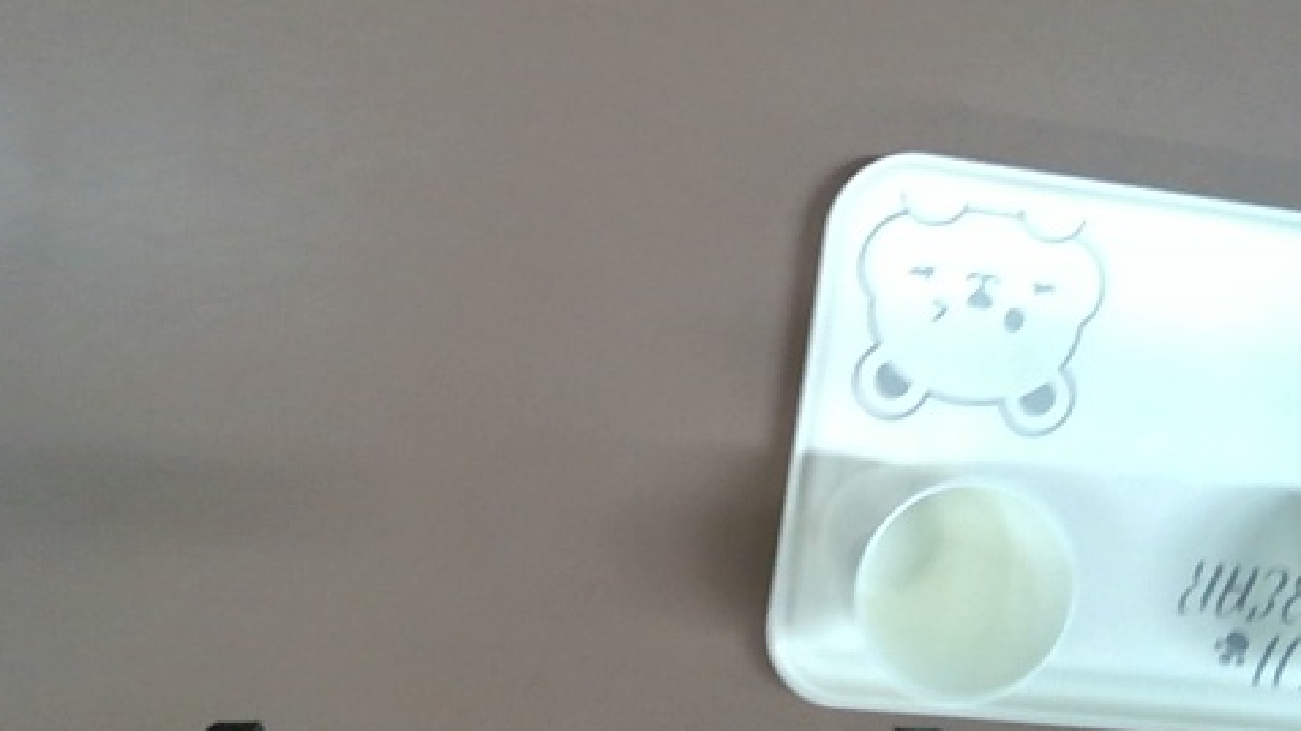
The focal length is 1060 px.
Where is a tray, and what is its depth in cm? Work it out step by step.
Pixel: (1201, 375)
Opposite edges: (1109, 725), (1188, 197)
Apparent size = sqrt((1188 - 1109)^2 + (725 - 197)^2) = 534 px
Physical size: about 22.1 cm
Depth = focal length * physical size / apparent size = 1060 * 22.1 / 534 = 43.9 cm
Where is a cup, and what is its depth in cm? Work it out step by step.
Pixel: (966, 579)
Opposite edges: (887, 666), (1044, 510)
Apparent size = sqrt((1044 - 887)^2 + (666 - 510)^2) = 221 px
Physical size: about 8.0 cm
Depth = focal length * physical size / apparent size = 1060 * 8.0 / 221 = 38.4 cm
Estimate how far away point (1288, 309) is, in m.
0.435
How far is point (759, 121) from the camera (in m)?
0.408
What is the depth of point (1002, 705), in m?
0.438
